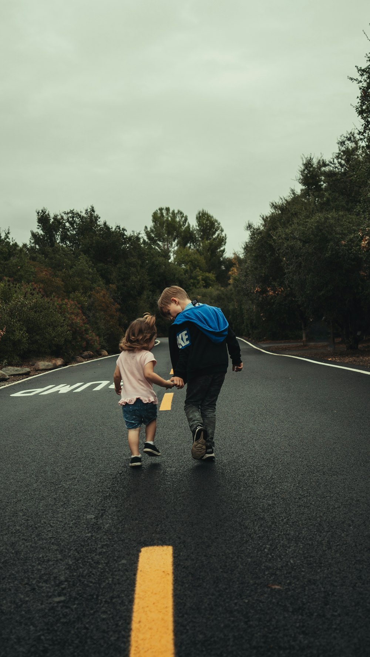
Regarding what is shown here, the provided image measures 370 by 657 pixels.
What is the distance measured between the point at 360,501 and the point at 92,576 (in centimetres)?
195

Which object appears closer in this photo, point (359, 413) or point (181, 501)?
point (181, 501)

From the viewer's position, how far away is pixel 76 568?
9.93 ft

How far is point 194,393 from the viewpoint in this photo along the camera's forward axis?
536cm

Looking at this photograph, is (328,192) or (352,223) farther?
(328,192)

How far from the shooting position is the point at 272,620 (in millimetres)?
2426

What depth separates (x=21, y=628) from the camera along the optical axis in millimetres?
2459

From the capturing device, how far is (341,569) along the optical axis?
2883 mm

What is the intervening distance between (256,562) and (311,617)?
59 centimetres

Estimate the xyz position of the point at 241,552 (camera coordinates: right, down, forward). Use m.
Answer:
(0.31, 1.22, 3.15)

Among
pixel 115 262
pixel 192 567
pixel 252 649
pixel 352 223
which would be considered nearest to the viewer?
pixel 252 649

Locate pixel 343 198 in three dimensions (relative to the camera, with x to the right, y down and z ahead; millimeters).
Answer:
(7213, -5948, 26312)

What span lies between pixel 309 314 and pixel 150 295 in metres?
36.7

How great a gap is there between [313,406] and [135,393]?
3899mm

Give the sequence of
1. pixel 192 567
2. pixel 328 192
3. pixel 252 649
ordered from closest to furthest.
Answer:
pixel 252 649 < pixel 192 567 < pixel 328 192

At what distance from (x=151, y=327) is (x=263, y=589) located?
2867 millimetres

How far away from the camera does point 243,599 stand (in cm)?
261

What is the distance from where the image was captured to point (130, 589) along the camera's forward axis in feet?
9.12

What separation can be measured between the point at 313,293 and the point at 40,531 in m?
19.2

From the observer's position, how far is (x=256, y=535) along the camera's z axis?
339 centimetres

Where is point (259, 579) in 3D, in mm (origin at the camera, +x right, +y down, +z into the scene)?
(364, 1219, 2807)

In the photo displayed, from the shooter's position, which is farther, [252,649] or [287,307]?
[287,307]

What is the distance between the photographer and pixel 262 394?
10070 mm
